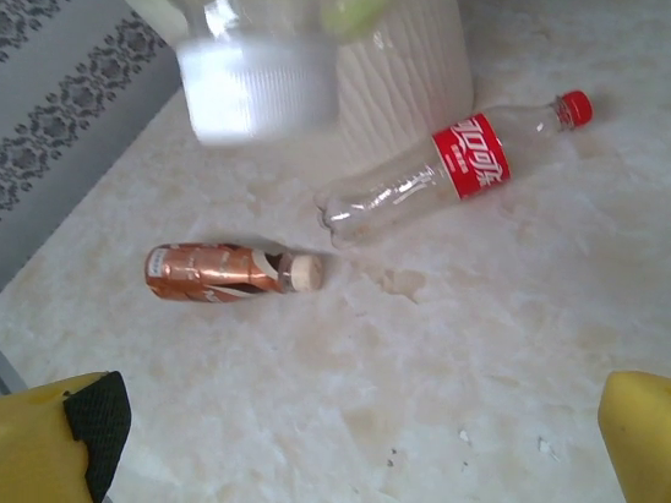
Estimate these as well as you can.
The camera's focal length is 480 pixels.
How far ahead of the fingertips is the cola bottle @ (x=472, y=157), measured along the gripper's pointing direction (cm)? 29.3 centimetres in the pointing direction.
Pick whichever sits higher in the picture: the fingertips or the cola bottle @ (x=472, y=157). In the picture, the cola bottle @ (x=472, y=157) appears higher than the fingertips.
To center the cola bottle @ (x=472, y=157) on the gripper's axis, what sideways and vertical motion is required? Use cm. The sideways and vertical offset from the gripper's axis to the cola bottle @ (x=472, y=157) is 8.8 centimetres to the right and 5.2 centimetres down.
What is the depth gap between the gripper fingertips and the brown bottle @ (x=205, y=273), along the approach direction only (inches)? Close to 11.7 inches.
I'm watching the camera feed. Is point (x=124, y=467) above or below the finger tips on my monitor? In the picture, point (x=124, y=467) is below the finger tips.
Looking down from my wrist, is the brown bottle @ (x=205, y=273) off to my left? Yes.
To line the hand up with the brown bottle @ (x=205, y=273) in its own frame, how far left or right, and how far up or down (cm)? It's 13.9 centimetres to the left and 16.2 centimetres down in the gripper's frame.
